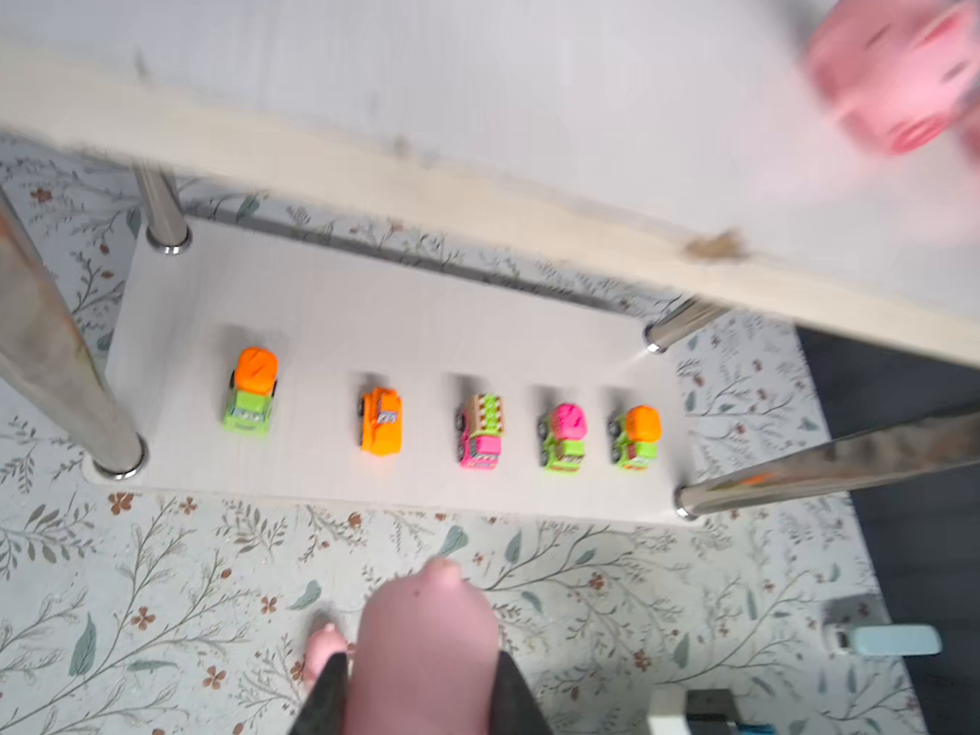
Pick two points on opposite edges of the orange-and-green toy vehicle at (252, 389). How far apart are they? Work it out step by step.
Actual size: about 5.3 cm
Opposite edges: (245, 432), (259, 348)
Size in the image = sqrt((259 - 245)^2 + (432 - 348)^2) = 85 px
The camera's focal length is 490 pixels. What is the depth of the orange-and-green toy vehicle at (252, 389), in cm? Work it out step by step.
Distance = focal length * actual size / size in the image = 490 * 5.3 / 85 = 30.6 cm
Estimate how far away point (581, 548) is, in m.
0.469
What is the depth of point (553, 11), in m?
0.112
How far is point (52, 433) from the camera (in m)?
0.355
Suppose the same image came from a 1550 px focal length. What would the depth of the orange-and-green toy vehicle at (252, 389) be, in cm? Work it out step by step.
Distance = focal length * actual size / size in the image = 1550 * 5.3 / 85 = 96.6 cm
